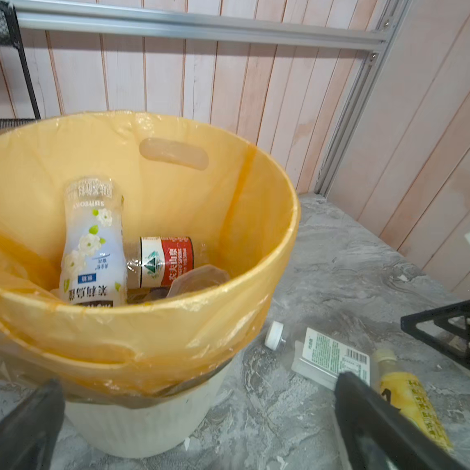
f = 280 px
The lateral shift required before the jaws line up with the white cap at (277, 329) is 12.5 centimeters right.
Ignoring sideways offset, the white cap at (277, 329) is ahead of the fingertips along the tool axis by 25.6 centimeters.
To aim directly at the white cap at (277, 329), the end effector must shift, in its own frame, down.
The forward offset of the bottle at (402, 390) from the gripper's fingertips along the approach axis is 17.1 centimeters.
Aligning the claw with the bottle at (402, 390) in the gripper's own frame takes 27.0 centimeters right and 24.8 centimeters down.
